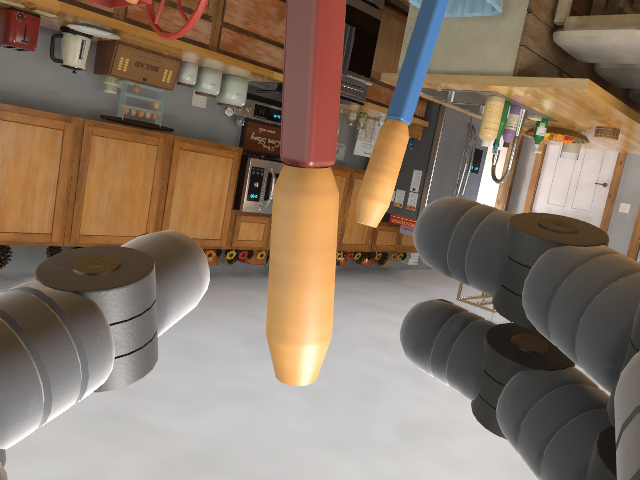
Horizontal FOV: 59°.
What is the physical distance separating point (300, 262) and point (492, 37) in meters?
2.765

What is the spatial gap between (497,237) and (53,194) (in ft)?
11.691

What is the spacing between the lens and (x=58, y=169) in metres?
3.289

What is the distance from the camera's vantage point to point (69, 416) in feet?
6.679

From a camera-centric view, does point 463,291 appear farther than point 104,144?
Yes

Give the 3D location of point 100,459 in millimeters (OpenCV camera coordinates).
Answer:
(-706, 706, 1811)

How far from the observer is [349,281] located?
5384 mm

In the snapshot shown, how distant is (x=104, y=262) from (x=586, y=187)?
27.024 feet

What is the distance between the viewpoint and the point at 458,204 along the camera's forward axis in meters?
0.140

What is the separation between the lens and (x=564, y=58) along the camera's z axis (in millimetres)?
2883

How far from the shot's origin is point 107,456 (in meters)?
1.834

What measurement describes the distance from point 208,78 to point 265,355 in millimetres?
1958

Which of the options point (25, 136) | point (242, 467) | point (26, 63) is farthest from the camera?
point (26, 63)

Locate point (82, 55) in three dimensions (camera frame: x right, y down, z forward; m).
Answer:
(-1.374, -1.067, 3.258)

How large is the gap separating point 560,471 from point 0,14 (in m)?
3.535

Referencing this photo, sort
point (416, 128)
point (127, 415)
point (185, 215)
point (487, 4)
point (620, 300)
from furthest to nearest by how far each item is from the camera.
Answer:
point (416, 128), point (185, 215), point (487, 4), point (127, 415), point (620, 300)

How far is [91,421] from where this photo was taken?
2029 millimetres

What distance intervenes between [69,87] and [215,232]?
1368 millimetres

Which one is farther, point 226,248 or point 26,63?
point 226,248

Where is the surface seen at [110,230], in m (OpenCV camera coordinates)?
(-1.339, -0.061, 3.601)

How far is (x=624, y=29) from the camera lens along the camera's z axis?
7.992ft

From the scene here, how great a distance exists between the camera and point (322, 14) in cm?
19.4

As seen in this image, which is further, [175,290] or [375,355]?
[375,355]
